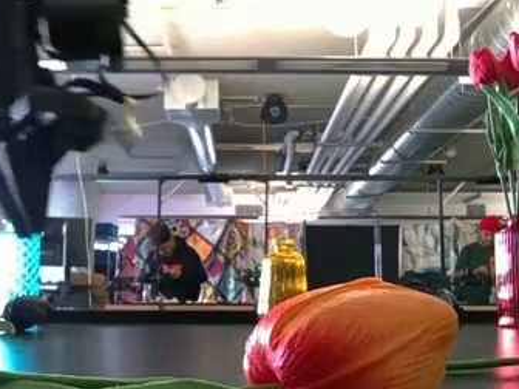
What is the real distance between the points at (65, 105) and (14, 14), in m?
0.122
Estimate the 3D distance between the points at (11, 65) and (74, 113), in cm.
9.2
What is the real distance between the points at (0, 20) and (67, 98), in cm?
11.4
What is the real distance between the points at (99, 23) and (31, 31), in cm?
5.9
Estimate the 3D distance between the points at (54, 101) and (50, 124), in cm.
3.7
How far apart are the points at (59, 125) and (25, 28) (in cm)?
9.4
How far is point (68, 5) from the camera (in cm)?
44.1
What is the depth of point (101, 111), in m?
0.481
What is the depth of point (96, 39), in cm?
45.2
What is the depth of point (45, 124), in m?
0.406
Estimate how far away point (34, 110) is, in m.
0.363
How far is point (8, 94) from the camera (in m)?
0.421
